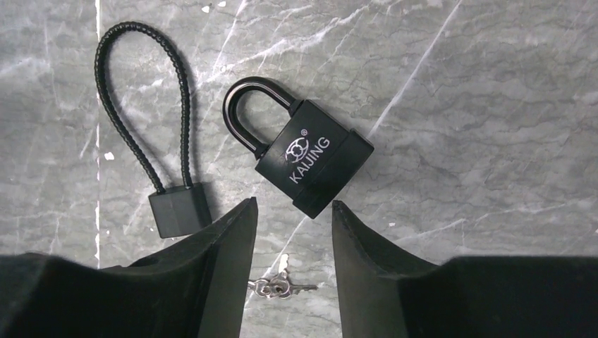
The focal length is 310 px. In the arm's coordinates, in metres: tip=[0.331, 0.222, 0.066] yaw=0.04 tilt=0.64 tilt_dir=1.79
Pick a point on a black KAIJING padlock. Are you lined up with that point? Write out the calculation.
Black KAIJING padlock: at (314, 165)
Where the gripper would land, going straight down: (302, 186)
Offset right in the picture ≈ 0.007 m
Offset up in the picture ≈ 0.013 m
Picture right, in the arm's axes = (cos(yaw), sin(yaw)) = (cos(0.04), sin(0.04)) = (0.999, 0.040)
Picture up, in the arm's axes = (-sin(yaw), cos(yaw)) = (-0.040, 0.999)
Move = offset right × picture right + offset up × picture up = 0.007 × (0.999, 0.040) + 0.013 × (-0.040, 0.999) = (0.006, 0.013) m
New position = tip + move = (0.331, 0.222) + (0.006, 0.013) = (0.337, 0.235) m
Length of the move = √(0.006² + 0.013²) = 0.014 m
Lined up (within 0.02 m)? 0.014 < 0.02, so yes
